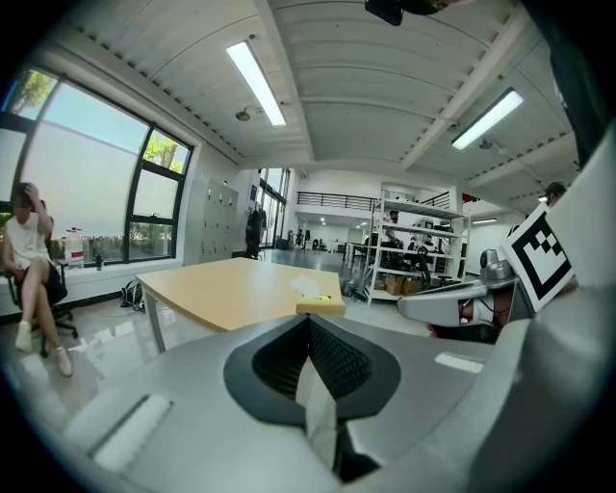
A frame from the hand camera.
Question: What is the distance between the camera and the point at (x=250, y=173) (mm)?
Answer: 3657 millimetres.

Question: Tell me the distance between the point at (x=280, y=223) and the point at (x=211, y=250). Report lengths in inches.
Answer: 120.0 inches.

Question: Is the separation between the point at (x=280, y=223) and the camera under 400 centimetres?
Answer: No.

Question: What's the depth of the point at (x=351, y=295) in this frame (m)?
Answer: 2.670 metres.

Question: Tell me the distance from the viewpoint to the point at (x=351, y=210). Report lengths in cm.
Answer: 466.8 centimetres.

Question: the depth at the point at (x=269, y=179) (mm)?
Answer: 4569 millimetres.

